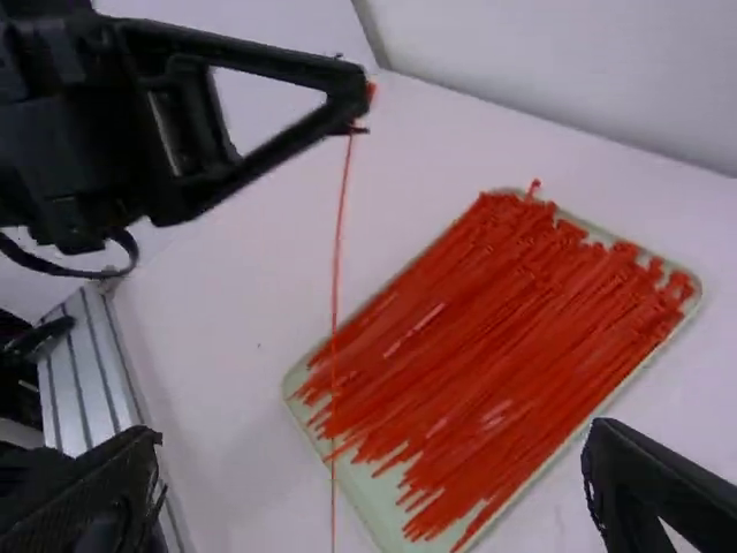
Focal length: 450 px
How far is the tray at pixel (301, 381) from me, looking through this camera?
A) 20.4 inches B) 3.1 inches C) 10.8 inches D) 5.8 inches
A
Using depth, how far is the tray at pixel (301, 381) from pixel (548, 504)?
A) 11.0 inches B) 3.7 inches C) 2.2 inches D) 6.4 inches
A
I'd like to know the distance between pixel (713, 243) and pixel (293, 398).
A) 85.7 inches B) 8.3 inches C) 39.3 inches D) 18.0 inches
D
Pixel (343, 227) closer than pixel (491, 309)?
A) No B) Yes
A
Distance from camera: which is greater, pixel (548, 504) or pixel (293, 398)?
A) pixel (293, 398) B) pixel (548, 504)
A
